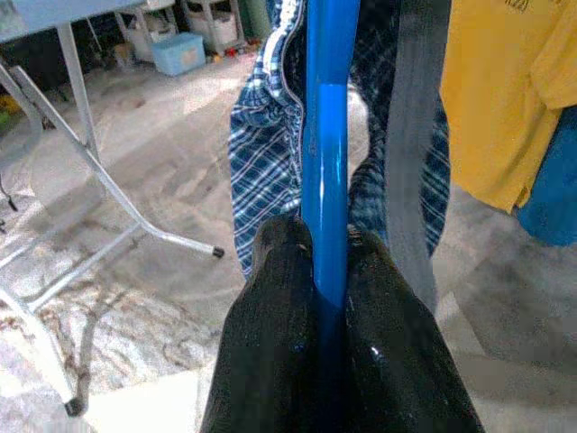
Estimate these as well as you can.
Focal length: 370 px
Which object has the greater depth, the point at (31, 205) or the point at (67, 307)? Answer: The point at (31, 205) is the more distant one.
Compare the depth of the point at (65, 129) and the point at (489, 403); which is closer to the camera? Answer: Closer: the point at (489, 403)
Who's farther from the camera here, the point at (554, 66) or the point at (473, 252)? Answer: It would be the point at (473, 252).
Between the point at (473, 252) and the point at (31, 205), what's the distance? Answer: It's about 148.1 cm.
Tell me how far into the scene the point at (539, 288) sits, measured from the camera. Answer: Approximately 88.8 cm.
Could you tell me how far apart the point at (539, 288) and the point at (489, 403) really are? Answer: Roughly 33.1 cm.
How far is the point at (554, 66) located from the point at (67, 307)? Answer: It comes to 126.0 cm.
